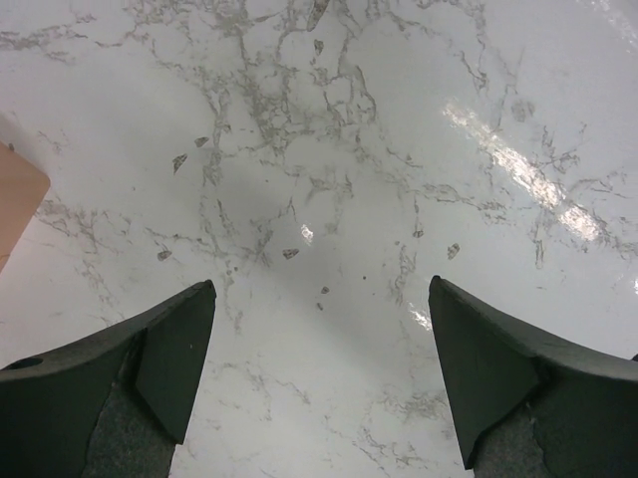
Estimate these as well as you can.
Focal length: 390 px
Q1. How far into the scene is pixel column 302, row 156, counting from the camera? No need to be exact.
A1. roughly 24 cm

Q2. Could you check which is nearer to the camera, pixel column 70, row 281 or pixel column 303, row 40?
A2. pixel column 303, row 40

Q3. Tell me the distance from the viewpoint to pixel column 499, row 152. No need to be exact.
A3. roughly 24 cm

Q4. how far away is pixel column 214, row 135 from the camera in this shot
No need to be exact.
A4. roughly 24 cm

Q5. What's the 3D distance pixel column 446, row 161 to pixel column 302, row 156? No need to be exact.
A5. roughly 9 cm

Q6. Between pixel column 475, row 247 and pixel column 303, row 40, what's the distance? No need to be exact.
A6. roughly 16 cm

